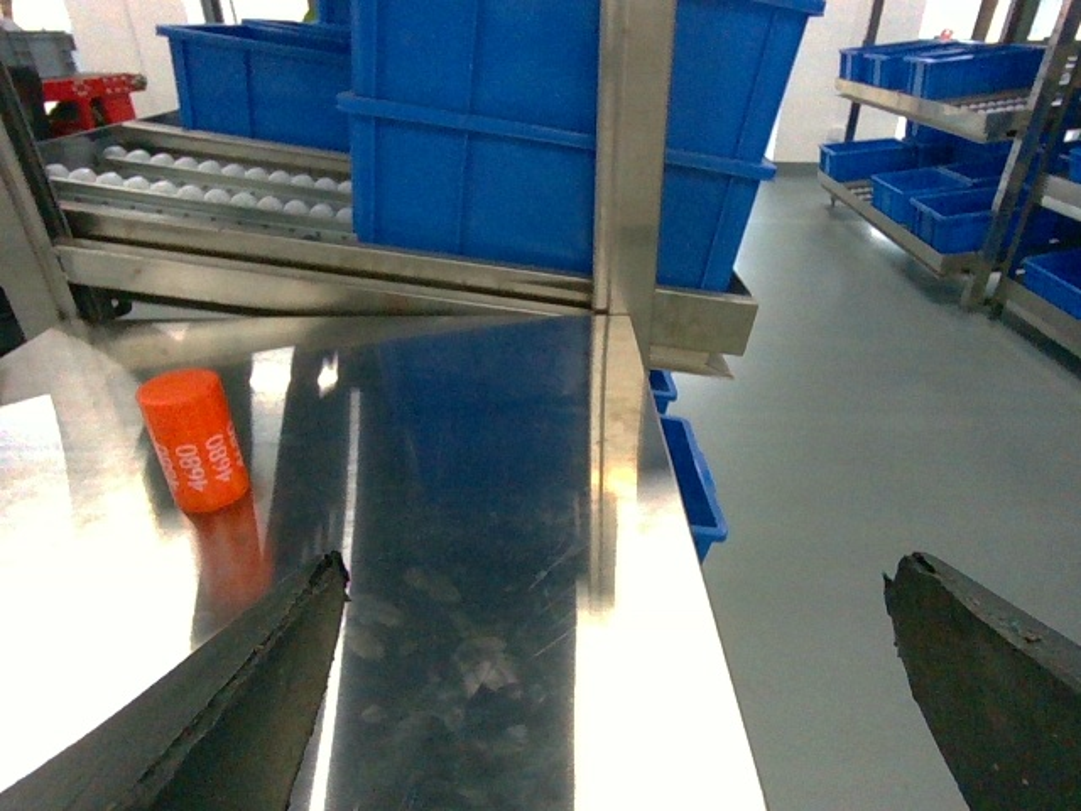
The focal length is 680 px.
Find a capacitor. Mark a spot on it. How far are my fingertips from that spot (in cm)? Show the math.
Where the fingertips would meet: at (612, 572), depth ≈ 10.1 cm
Capacitor: at (195, 440), depth ≈ 41.1 cm
Ahead = object depth - fingertip depth = 41.1 - 10.1 = 31.0 cm
Right of the fingertips ≈ -22.7 cm
Down from the fingertips ≈ -1.0 cm
Distance = sqrt(ahead^2 + right^2 + down^2) = sqrt(31.0^2 + (-22.7)^2 + (-1.0)^2) = 38.4 cm
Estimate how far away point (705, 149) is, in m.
0.728
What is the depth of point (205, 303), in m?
0.762
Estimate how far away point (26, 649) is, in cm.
34.0
